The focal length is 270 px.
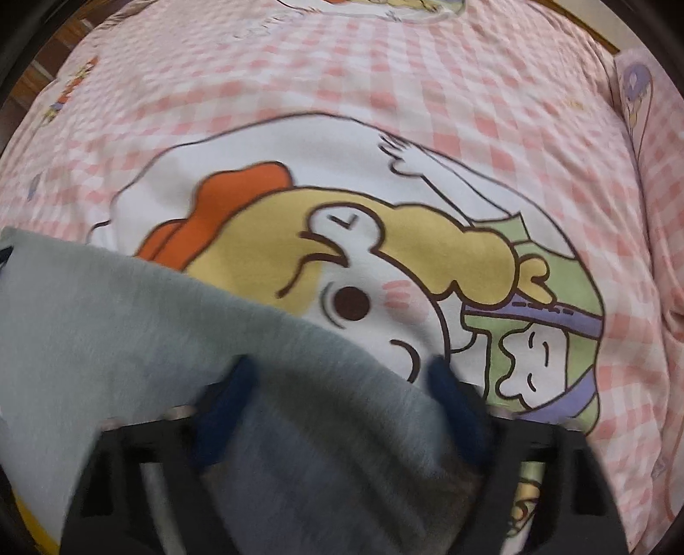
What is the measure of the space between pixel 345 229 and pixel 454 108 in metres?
0.134

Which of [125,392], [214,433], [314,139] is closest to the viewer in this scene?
[214,433]

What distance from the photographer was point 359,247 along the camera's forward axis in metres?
0.113

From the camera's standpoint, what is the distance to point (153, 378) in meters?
0.092

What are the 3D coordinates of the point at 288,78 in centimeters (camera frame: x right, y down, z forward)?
(-4.1, -15.3, 16.0)

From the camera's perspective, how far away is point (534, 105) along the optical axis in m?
0.171

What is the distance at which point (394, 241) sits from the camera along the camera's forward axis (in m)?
0.113

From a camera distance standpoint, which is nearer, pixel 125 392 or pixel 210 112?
pixel 125 392

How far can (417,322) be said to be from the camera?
0.106 metres

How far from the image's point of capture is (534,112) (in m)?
0.165

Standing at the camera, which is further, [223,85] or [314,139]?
[223,85]

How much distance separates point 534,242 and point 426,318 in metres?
0.073

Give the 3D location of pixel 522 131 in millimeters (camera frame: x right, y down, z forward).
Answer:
(139, -115, 150)

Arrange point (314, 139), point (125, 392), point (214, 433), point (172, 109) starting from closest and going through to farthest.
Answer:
point (214, 433) → point (125, 392) → point (314, 139) → point (172, 109)

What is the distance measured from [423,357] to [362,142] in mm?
113

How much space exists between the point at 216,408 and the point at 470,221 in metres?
0.129

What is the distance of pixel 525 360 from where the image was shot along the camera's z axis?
99mm

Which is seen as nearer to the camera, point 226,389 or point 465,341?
point 226,389

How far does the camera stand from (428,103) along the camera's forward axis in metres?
0.151

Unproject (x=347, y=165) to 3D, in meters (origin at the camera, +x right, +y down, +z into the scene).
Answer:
(0.003, -0.056, 0.126)

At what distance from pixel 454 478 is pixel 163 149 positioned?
9.57 inches

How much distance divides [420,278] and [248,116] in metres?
0.147

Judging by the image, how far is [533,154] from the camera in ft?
0.457
